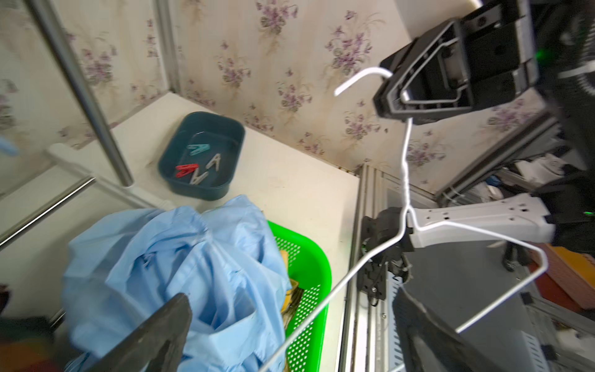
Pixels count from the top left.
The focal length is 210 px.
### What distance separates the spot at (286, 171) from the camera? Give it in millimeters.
Around 635mm

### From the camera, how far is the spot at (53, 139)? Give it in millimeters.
Around 459mm

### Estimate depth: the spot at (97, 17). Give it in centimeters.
Around 47.4cm

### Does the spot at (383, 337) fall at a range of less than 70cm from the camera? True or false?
True

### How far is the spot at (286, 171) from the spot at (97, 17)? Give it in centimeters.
Around 55.6cm

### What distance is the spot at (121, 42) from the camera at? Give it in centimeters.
Around 54.1cm

